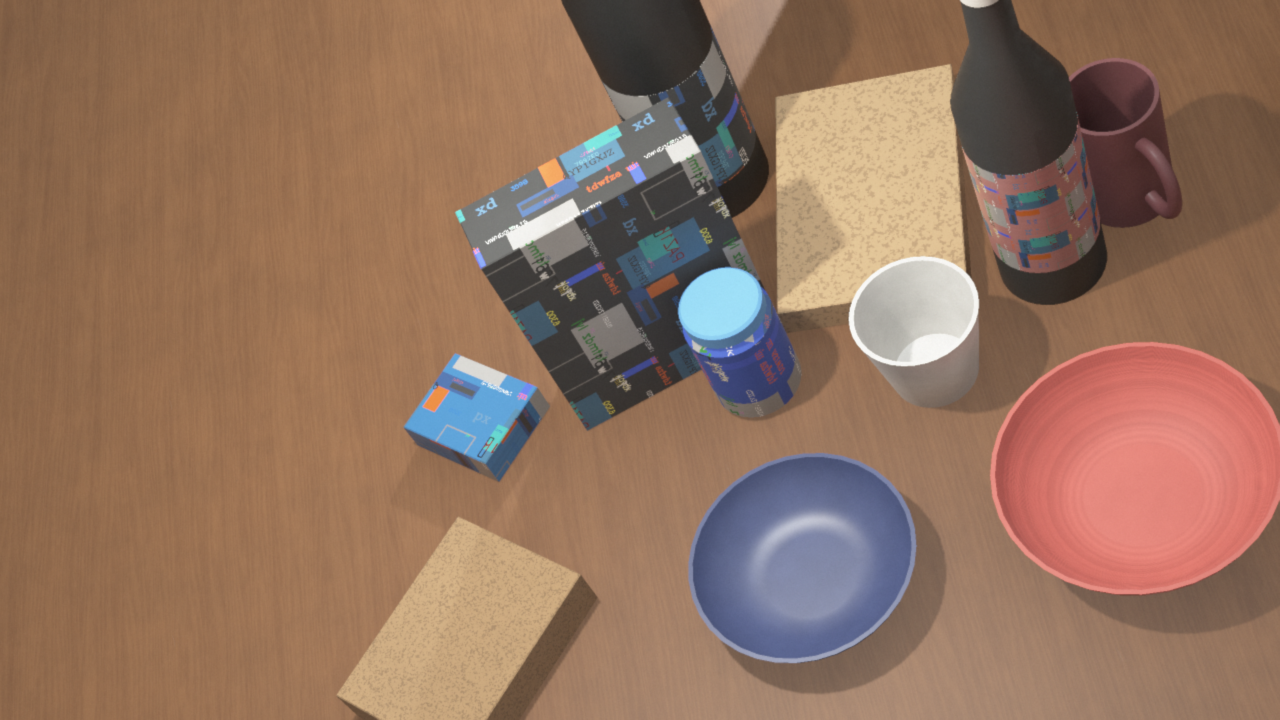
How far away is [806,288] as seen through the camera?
143.9 centimetres

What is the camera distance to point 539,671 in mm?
1354

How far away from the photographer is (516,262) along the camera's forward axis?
4.293 ft

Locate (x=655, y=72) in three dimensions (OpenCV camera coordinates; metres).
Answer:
(0.011, -0.200, 1.393)

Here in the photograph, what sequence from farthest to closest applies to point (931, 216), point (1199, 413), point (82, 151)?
1. point (82, 151)
2. point (931, 216)
3. point (1199, 413)

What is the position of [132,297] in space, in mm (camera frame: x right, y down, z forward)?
(-428, -53, 1690)

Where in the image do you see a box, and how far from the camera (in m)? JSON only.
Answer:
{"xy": [477, 417], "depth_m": 1.468}

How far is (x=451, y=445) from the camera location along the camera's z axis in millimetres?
1461

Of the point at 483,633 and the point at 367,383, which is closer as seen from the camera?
the point at 483,633

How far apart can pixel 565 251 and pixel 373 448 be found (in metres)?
0.289

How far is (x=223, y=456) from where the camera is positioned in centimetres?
156.3

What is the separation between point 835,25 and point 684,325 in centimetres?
37.1

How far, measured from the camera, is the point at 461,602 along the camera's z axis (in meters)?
1.375

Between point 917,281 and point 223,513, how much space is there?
55.9cm

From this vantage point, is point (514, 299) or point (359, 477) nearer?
point (514, 299)

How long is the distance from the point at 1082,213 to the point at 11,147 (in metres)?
1.018

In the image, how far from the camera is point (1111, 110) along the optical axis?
4.612 feet

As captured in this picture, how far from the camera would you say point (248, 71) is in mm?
1799
